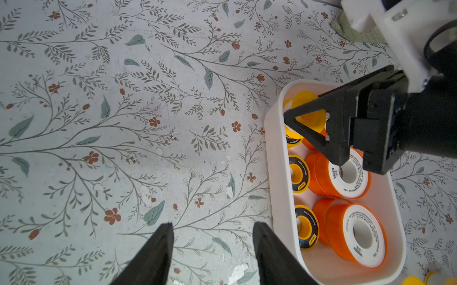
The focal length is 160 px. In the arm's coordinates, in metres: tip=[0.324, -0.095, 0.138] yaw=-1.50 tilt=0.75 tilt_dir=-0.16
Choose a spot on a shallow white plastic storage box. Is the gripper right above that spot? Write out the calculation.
Shallow white plastic storage box: pixel (330, 270)
Where the gripper would land: (198, 205)
Offset right in the image ≈ 0.168 m
Offset up in the image ≈ -0.073 m
Image right, in the arm's axes = (cos(yaw), sin(yaw)) = (cos(-1.50), sin(-1.50)) = (0.071, -0.997)
Image up, in the arm's axes = (-sin(yaw), cos(yaw)) = (0.997, 0.071)
Move = offset right × image right + offset up × image up = 0.168 × (0.071, -0.997) + (-0.073) × (0.997, 0.071) = (-0.061, -0.173) m
Goal = tip + move = (0.324, -0.095) + (-0.061, -0.173) = (0.263, -0.268) m
Length of the move = √((-0.061)² + (-0.173)²) = 0.183 m
Lined up (within 0.02 m)? 0.183 ≥ 0.02, so no
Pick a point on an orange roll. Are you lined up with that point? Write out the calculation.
Orange roll: pixel (356, 235)
Where the gripper would land: (198, 205)
Offset right in the image ≈ 0.218 m
Offset up in the image ≈ -0.038 m
Image right, in the arm's axes = (cos(yaw), sin(yaw)) = (cos(-1.50), sin(-1.50)) = (0.071, -0.997)
Image up, in the arm's axes = (-sin(yaw), cos(yaw)) = (0.997, 0.071)
Move = offset right × image right + offset up × image up = 0.218 × (0.071, -0.997) + (-0.038) × (0.997, 0.071) = (-0.022, -0.220) m
Goal = tip + move = (0.324, -0.095) + (-0.022, -0.220) = (0.302, -0.315) m
Length of the move = √((-0.022)² + (-0.220)²) = 0.221 m
Lined up (within 0.02 m)? 0.221 ≥ 0.02, so no
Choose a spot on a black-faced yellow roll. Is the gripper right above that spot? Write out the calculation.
Black-faced yellow roll: pixel (307, 220)
Where the gripper would land: (198, 205)
Offset right in the image ≈ 0.155 m
Offset up in the image ≈ -0.020 m
Image right, in the arm's axes = (cos(yaw), sin(yaw)) = (cos(-1.50), sin(-1.50)) = (0.071, -0.997)
Image up, in the arm's axes = (-sin(yaw), cos(yaw)) = (0.997, 0.071)
Move = offset right × image right + offset up × image up = 0.155 × (0.071, -0.997) + (-0.020) × (0.997, 0.071) = (-0.009, -0.156) m
Goal = tip + move = (0.324, -0.095) + (-0.009, -0.156) = (0.315, -0.251) m
Length of the move = √((-0.009)² + (-0.156)²) = 0.156 m
Lined up (within 0.02 m)? 0.156 ≥ 0.02, so no
